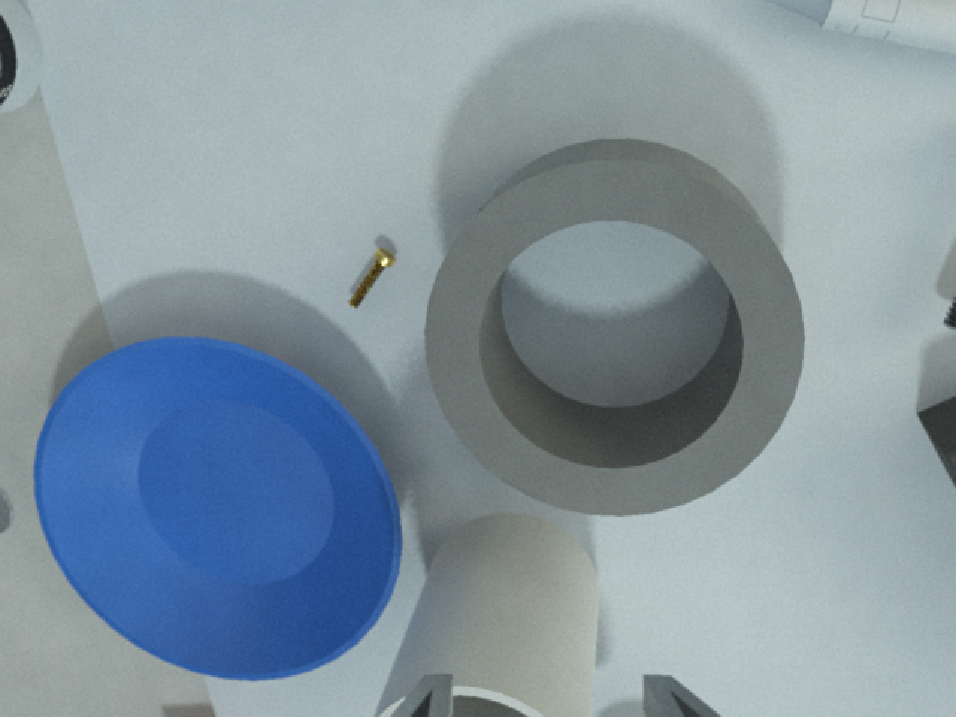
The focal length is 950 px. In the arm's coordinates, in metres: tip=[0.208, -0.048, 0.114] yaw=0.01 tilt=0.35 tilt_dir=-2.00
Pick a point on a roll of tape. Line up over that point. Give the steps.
Roll of tape: at (608, 439)
Spot straight below the gripper: (600, 311)
Gap right in the image ≈ 0.005 m
Gap up in the image ≈ -0.035 m
Image right, in the arm's axes = (cos(yaw), sin(yaw)) = (cos(0.01), sin(0.01)) = (1.000, 0.010)
Image up, in the arm's axes = (-sin(yaw), cos(yaw)) = (-0.010, 1.000)
Move = gap right * image right + gap up * image up = 0.005 * (1.000, 0.010) + (-0.035) * (-0.010, 1.000) = (0.005, -0.035) m
Target = tip + move = (0.208, -0.048) + (0.005, -0.035) = (0.213, -0.083) m
Distance to move = sqrt(0.005^2 + (-0.035)^2) = 0.035 m
Lined up to begin with (within 0.02 m)? 0.035 >= 0.02, so no
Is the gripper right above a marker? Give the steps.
Marker: at (885, 20)
Spot straight below the gripper: (600, 311)
Gap right in the image ≈ 0.075 m
Gap up in the image ≈ 0.093 m
Image right, in the arm's axes = (cos(yaw), sin(yaw)) = (cos(0.01), sin(0.01)) = (1.000, 0.010)
Image up, in the arm's axes = (-sin(yaw), cos(yaw)) = (-0.010, 1.000)
Move = gap right * image right + gap up * image up = 0.075 * (1.000, 0.010) + 0.093 * (-0.010, 1.000) = (0.074, 0.094) m
Target = tip + move = (0.208, -0.048) + (0.074, 0.094) = (0.282, 0.046) m
Distance to move = sqrt(0.074^2 + 0.094^2) = 0.120 m
Lined up (within 0.02 m)? 0.120 >= 0.02, so no
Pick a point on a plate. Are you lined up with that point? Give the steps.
Plate: at (217, 508)
Spot straight below the gripper: (600, 311)
Gap right in the image ≈ -0.144 m
Gap up in the image ≈ -0.087 m
Image right, in the arm's axes = (cos(yaw), sin(yaw)) = (cos(0.01), sin(0.01)) = (1.000, 0.010)
Image up, in the arm's axes = (-sin(yaw), cos(yaw)) = (-0.010, 1.000)
Move = gap right * image right + gap up * image up = -0.144 * (1.000, 0.010) + (-0.087) * (-0.010, 1.000) = (-0.143, -0.088) m
Target = tip + move = (0.208, -0.048) + (-0.143, -0.088) = (0.065, -0.136) m
Distance to move = sqrt((-0.143)^2 + (-0.088)^2) = 0.168 m
Lined up (within 0.02 m)? 0.168 >= 0.02, so no
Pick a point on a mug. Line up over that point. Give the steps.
Mug: at (504, 622)
Spot straight below the gripper: (600, 311)
Gap right in the image ≈ -0.023 m
Gap up in the image ≈ -0.081 m
Image right, in the arm's axes = (cos(yaw), sin(yaw)) = (cos(0.01), sin(0.01)) = (1.000, 0.010)
Image up, in the arm's axes = (-sin(yaw), cos(yaw)) = (-0.010, 1.000)
Move = gap right * image right + gap up * image up = -0.023 * (1.000, 0.010) + (-0.081) * (-0.010, 1.000) = (-0.022, -0.081) m
Target = tip + move = (0.208, -0.048) + (-0.022, -0.081) = (0.186, -0.129) m
Distance to move = sqrt((-0.022)^2 + (-0.081)^2) = 0.084 m
Lined up to begin with (within 0.02 m)? 0.084 >= 0.02, so no
